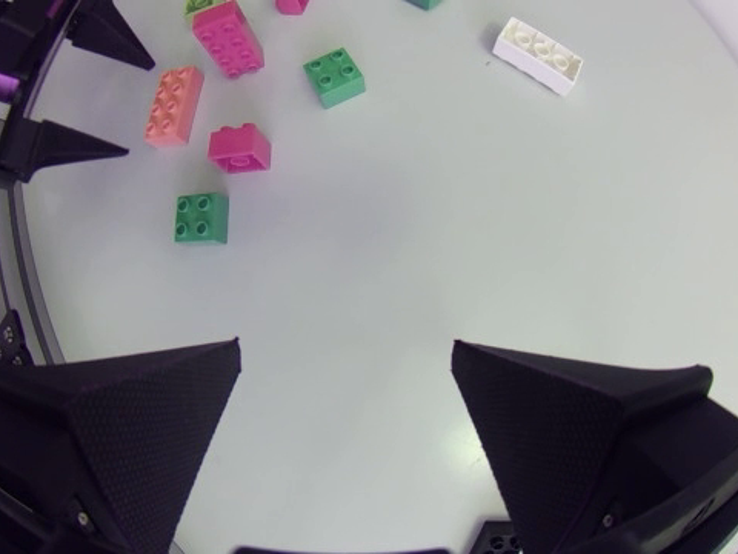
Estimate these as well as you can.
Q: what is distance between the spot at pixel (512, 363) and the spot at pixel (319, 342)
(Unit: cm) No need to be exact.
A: Around 15 centimeters, point to point.
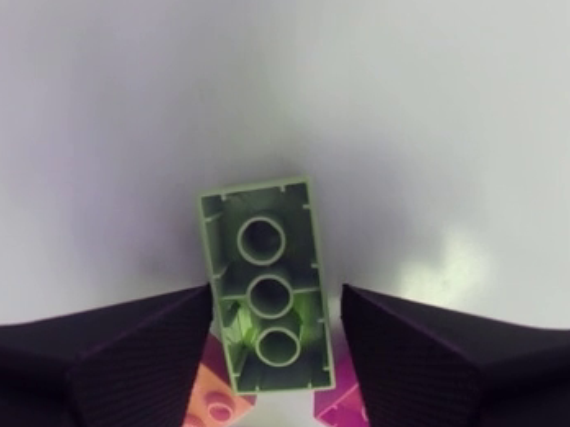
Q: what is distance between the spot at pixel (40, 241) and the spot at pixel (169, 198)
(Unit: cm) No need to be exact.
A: Around 6 centimeters, point to point.
